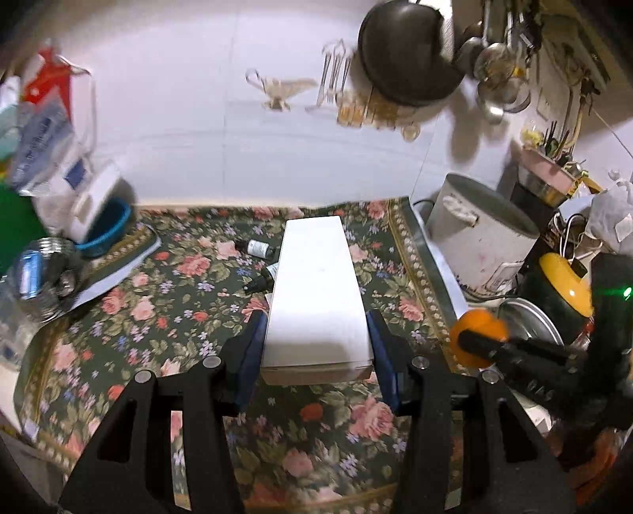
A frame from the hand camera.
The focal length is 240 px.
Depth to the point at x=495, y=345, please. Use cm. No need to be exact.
15 centimetres.
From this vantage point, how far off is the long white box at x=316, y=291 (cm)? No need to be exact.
13 centimetres.
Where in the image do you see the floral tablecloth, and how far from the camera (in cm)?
x=157, y=329, 27 centimetres
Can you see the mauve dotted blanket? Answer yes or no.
No.
